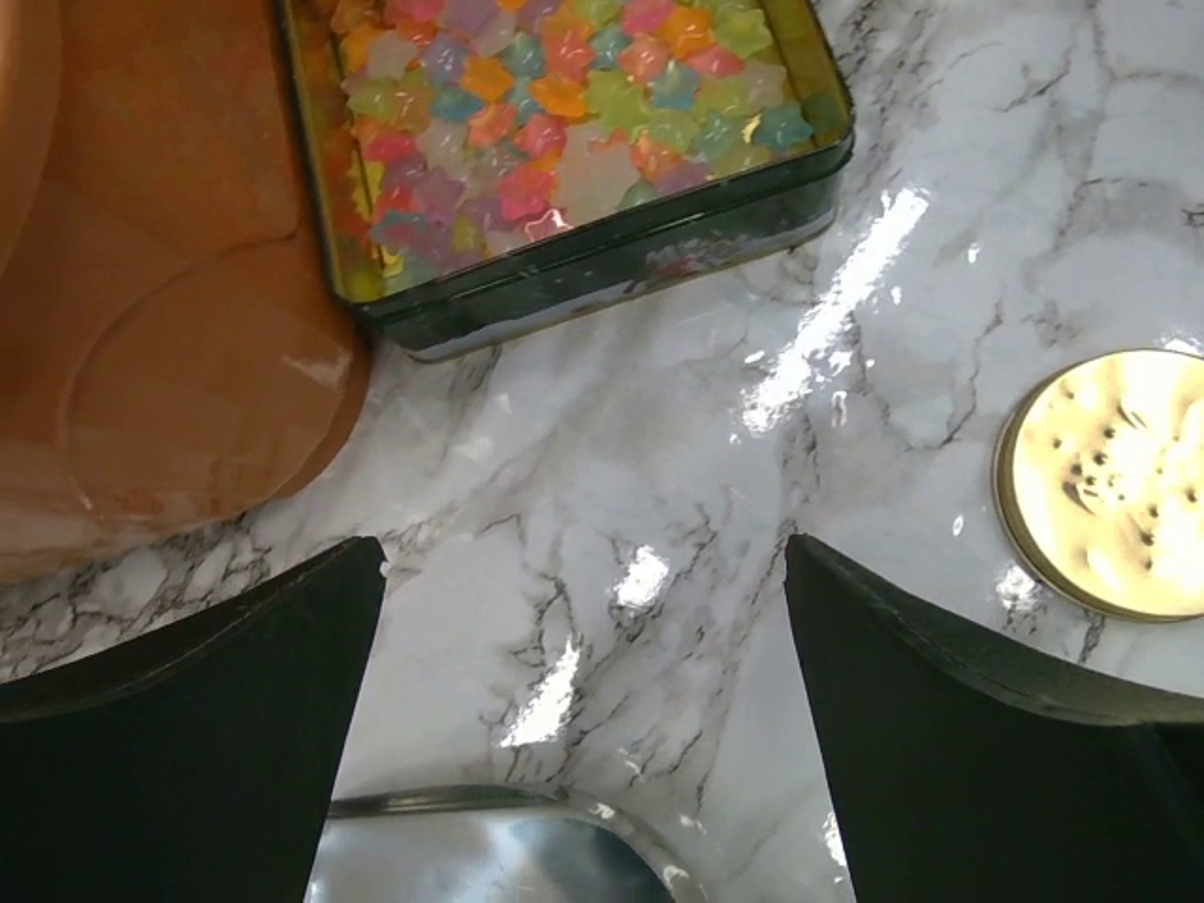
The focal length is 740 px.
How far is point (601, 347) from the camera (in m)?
0.270
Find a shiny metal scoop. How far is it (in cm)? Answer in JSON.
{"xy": [475, 841], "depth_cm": 24.5}
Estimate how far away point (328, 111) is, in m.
0.270
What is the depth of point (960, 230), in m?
0.255
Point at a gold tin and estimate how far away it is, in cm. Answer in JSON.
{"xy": [1101, 446], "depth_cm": 22.4}
